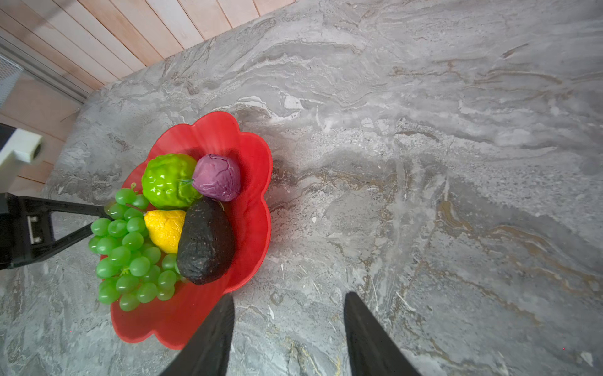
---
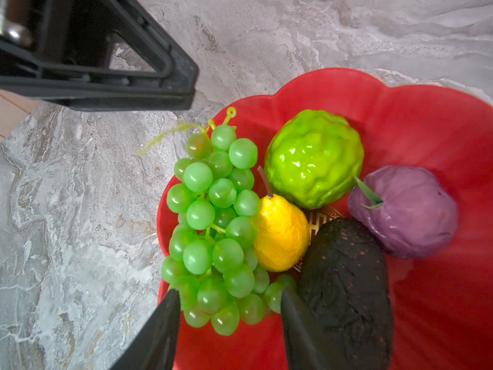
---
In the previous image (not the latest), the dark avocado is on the left.
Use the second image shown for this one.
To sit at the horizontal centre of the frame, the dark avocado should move left.
